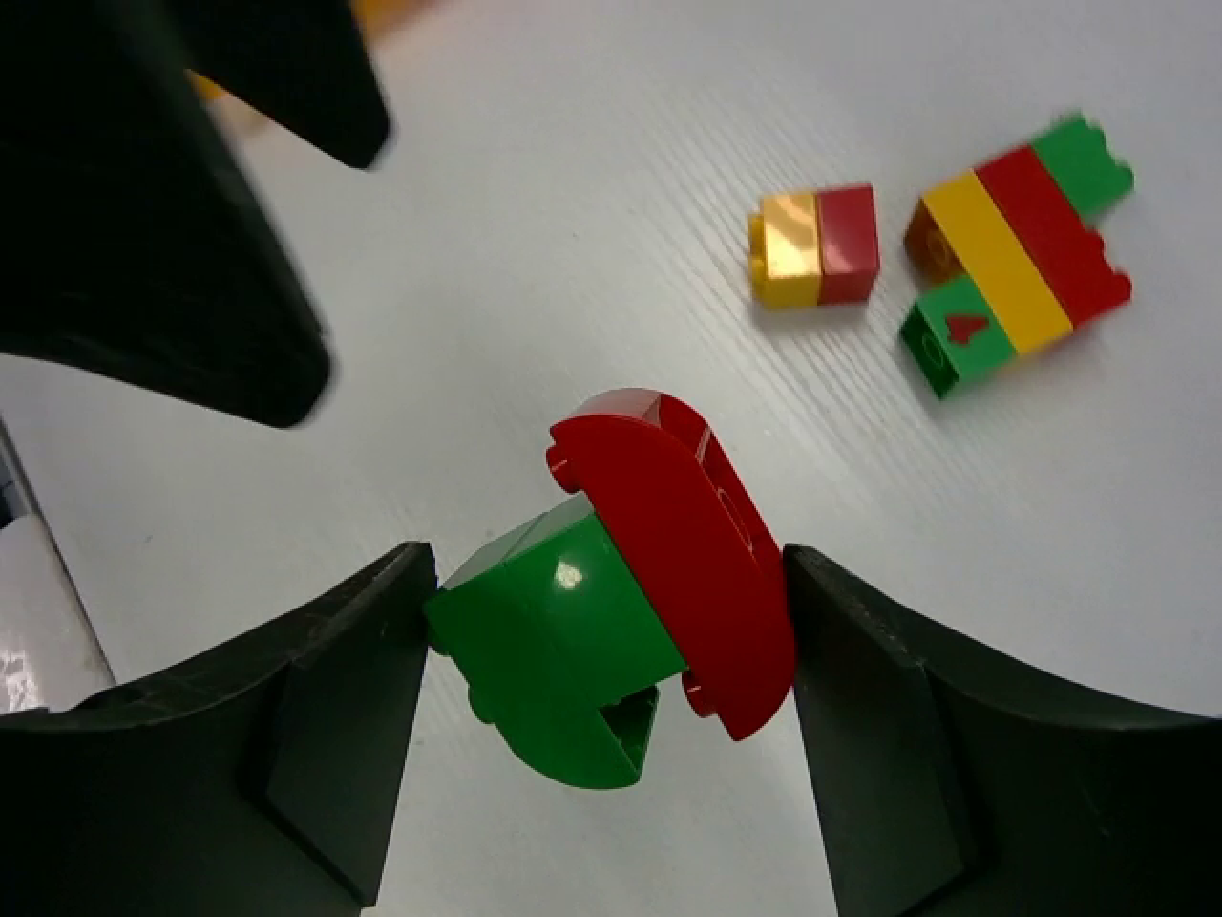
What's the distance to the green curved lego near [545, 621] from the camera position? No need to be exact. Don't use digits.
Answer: one hundred twenty-seven millimetres
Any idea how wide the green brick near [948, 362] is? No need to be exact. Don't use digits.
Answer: thirty-one millimetres
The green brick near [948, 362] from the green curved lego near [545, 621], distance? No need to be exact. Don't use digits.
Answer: one hundred seventy-three millimetres
